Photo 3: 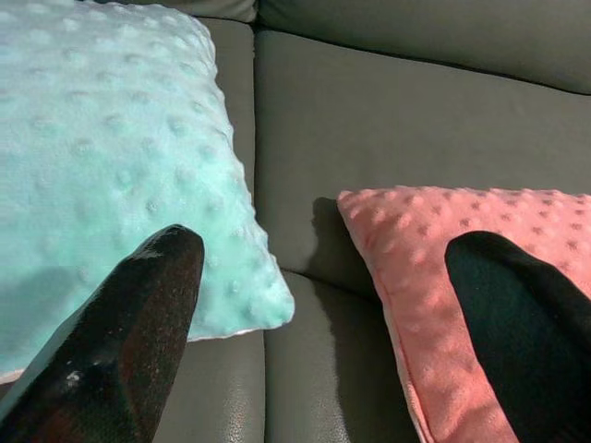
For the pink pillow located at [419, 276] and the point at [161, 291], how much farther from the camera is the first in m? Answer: Roughly 0.169 m.
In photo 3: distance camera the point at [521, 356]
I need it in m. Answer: 0.073 m, roughly.
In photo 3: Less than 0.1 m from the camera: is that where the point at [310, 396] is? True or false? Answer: false
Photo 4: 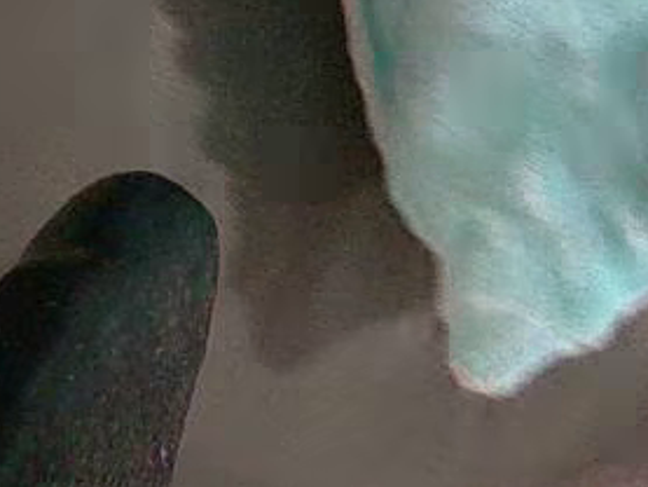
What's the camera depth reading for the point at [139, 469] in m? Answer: It's 0.083 m away.
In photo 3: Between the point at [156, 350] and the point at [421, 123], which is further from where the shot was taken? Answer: The point at [421, 123] is more distant.
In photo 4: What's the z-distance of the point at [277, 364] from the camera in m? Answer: About 0.198 m.
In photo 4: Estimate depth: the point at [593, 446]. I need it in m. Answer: I'd say 0.223 m.
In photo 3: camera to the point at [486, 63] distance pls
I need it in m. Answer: The camera is 0.471 m from the point at [486, 63].
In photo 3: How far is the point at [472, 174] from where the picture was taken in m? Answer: About 0.380 m from the camera.
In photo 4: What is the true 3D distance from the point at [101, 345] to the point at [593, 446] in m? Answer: Around 0.173 m, point to point.
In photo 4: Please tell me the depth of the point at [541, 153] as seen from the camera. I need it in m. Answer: 0.146 m or so.
